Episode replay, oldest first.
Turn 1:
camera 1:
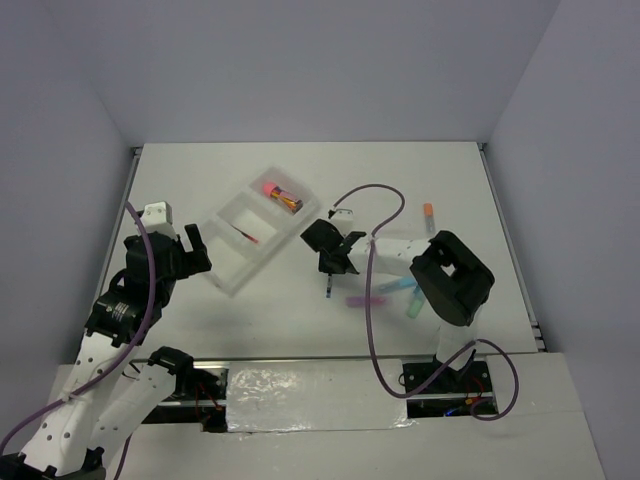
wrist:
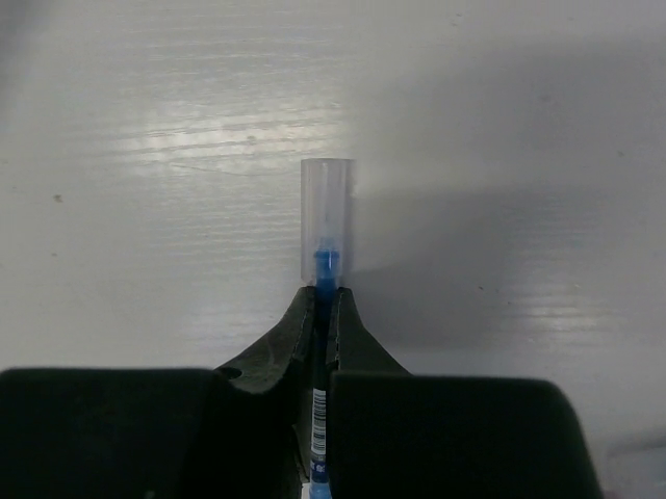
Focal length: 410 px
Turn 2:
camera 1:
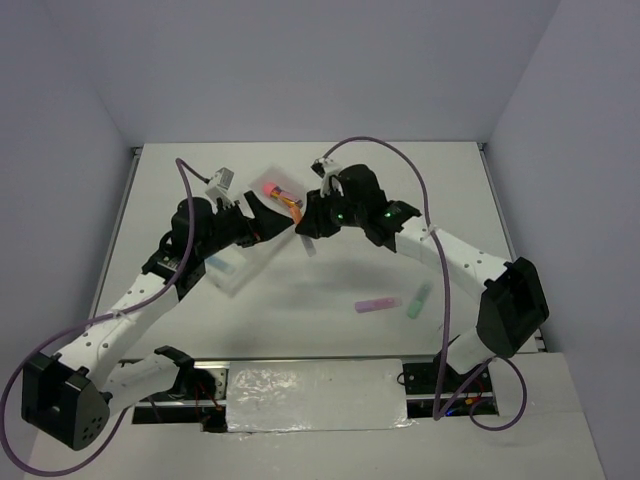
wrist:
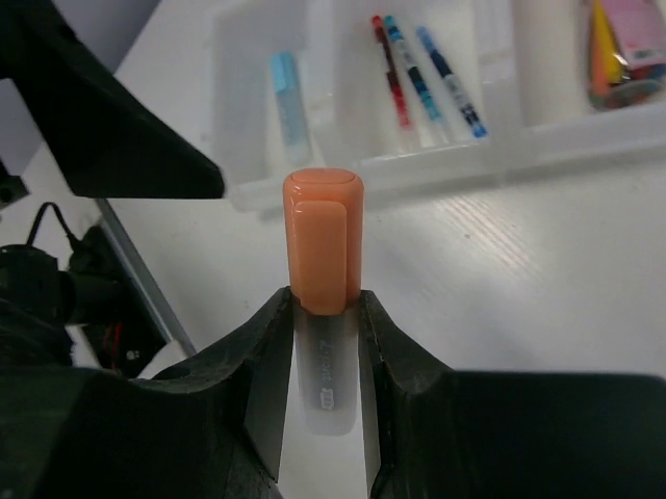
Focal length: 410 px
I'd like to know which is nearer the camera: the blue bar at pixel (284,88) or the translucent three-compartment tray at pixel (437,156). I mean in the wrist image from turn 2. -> the translucent three-compartment tray
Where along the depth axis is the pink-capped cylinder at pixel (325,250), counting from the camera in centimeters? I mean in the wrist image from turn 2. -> about 12.1 cm
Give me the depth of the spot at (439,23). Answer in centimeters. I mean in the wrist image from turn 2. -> about 34.3 cm
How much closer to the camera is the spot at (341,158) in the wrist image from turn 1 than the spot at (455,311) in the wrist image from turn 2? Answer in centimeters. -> 17.6 cm
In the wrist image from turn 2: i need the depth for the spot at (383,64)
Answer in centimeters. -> about 35.8 cm
